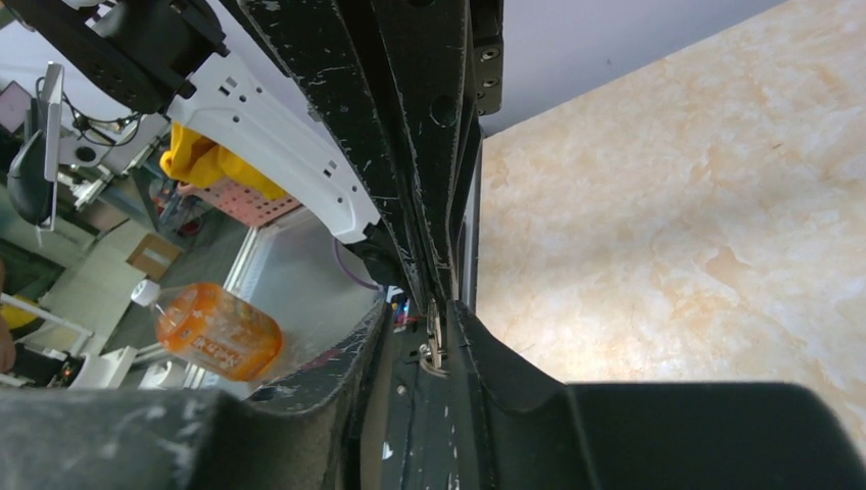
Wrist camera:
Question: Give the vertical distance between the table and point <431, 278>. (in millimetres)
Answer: about 269 millimetres

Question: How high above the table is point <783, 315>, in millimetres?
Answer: about 0 millimetres

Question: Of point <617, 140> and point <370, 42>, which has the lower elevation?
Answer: point <617, 140>

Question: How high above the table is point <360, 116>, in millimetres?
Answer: about 329 millimetres

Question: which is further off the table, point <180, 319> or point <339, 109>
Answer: point <339, 109>

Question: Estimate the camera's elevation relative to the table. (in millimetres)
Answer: about 373 millimetres

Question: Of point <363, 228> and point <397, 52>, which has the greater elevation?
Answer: point <397, 52>

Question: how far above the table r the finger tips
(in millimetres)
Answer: about 271 millimetres

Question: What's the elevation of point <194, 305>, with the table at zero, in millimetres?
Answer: about 146 millimetres

